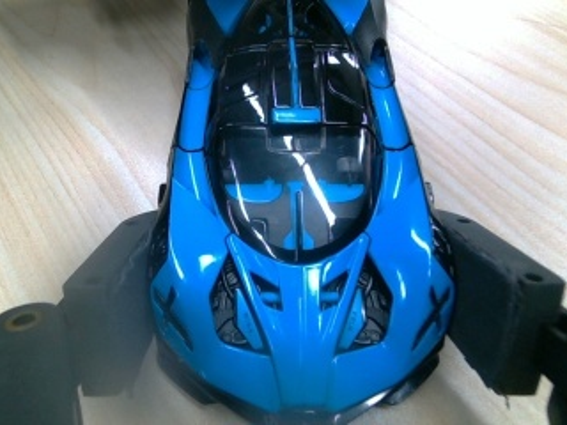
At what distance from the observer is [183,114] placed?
0.346 feet

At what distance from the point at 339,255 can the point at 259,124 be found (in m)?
0.036

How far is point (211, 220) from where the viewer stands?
0.088 m

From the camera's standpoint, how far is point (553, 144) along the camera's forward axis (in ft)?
0.447

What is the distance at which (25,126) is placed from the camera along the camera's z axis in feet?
0.430

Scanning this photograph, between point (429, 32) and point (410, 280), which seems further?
point (429, 32)

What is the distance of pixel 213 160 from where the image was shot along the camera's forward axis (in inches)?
3.69

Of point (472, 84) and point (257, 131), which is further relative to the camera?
point (472, 84)

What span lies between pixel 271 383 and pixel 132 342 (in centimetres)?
2.8

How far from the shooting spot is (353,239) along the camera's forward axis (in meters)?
0.085

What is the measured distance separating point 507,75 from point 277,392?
14.7 cm

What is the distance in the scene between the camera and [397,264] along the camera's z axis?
83 mm

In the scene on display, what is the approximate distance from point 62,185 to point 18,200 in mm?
14

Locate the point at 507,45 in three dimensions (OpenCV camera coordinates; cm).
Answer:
(9.1, -6.8, 16.3)

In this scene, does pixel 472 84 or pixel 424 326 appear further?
pixel 472 84

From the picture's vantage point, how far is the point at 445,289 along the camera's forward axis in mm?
74

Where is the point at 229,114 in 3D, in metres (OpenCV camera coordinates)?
(-0.014, -0.024, 0.095)

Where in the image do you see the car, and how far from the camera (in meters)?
(295, 220), 0.083 meters
